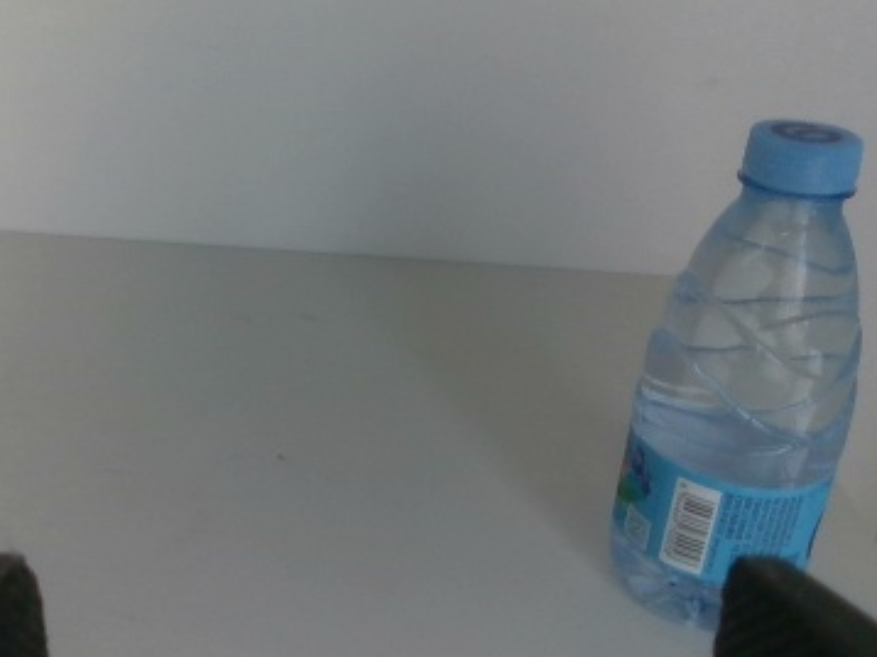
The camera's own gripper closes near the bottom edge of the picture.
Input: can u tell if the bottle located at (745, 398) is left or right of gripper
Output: From what I can see, right.
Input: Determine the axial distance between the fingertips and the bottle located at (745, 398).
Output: 207 millimetres forward.
